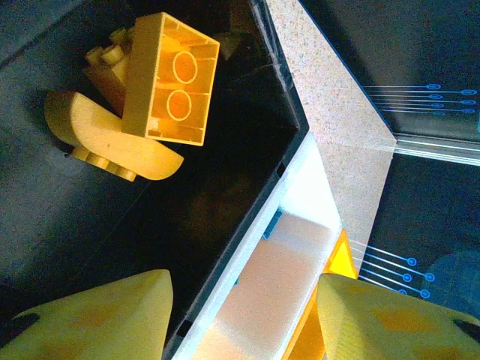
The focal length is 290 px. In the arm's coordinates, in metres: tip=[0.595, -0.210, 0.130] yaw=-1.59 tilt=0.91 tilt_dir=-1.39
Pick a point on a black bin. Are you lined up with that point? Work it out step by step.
Black bin: at (90, 225)
Going straight down, the gripper lands at: (88, 204)
Offset right in the image ≈ -0.001 m
Offset up in the image ≈ -0.012 m
Image right, in the arm's axes = (cos(yaw), sin(yaw)) = (cos(-1.59), sin(-1.59)) = (-0.019, -1.000)
Image up, in the arm's axes = (-sin(yaw), cos(yaw)) = (1.000, -0.019)
Move = offset right · image right + offset up · image up = -0.001 · (-0.019, -1.000) + (-0.012) · (1.000, -0.019) = (-0.012, 0.001) m
New position = tip + move = (0.595, -0.210) + (-0.012, 0.001) = (0.583, -0.209) m
Length of the move = √((-0.012)² + 0.001²) = 0.012 m
Lined up (within 0.02 m)? 0.012 < 0.02, so yes
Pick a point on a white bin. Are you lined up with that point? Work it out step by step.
White bin: at (292, 277)
Going straight down, the gripper lands at: (88, 204)
Offset right in the image ≈ 0.124 m
Offset up in the image ≈ -0.089 m
Image right, in the arm's axes = (cos(yaw), sin(yaw)) = (cos(-1.59), sin(-1.59)) = (-0.019, -1.000)
Image up, in the arm's axes = (-sin(yaw), cos(yaw)) = (1.000, -0.019)
Move = offset right · image right + offset up · image up = 0.124 · (-0.019, -1.000) + (-0.089) · (1.000, -0.019) = (-0.091, -0.122) m
New position = tip + move = (0.595, -0.210) + (-0.091, -0.122) = (0.504, -0.332) m
Length of the move = √((-0.091)² + (-0.122)²) = 0.152 m
Lined up (within 0.02 m)? 0.152 ≥ 0.02, so no
